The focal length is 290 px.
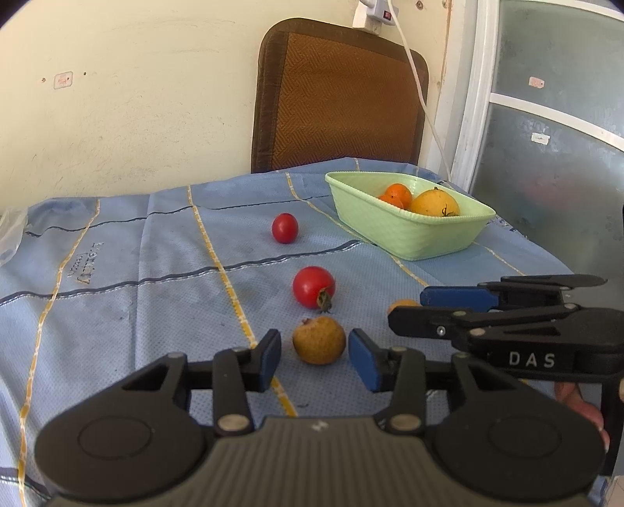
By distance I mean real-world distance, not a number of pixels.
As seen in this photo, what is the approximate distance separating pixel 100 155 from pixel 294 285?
0.39m

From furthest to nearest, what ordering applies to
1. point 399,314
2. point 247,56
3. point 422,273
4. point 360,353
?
1. point 247,56
2. point 422,273
3. point 399,314
4. point 360,353

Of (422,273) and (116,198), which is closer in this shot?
(422,273)

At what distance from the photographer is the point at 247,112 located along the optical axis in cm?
41.4

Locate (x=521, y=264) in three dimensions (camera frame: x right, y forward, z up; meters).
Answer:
(0.267, 0.318, 0.006)

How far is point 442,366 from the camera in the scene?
94mm

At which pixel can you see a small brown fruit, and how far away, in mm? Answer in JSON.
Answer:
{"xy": [319, 340], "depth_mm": 147}

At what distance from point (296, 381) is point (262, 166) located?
0.40m

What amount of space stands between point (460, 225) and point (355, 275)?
0.407 feet

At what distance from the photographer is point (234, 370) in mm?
86

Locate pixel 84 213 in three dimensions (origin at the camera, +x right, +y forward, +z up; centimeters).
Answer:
(-34.2, 31.5, 8.0)

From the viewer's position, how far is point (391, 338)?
18.7cm

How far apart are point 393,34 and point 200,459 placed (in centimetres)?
66.2

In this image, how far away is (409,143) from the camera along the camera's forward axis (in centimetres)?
58.2

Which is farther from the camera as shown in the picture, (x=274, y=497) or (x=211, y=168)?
(x=211, y=168)

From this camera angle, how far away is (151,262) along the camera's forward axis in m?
0.23

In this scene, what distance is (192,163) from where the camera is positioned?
41.6cm

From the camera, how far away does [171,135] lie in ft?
1.23
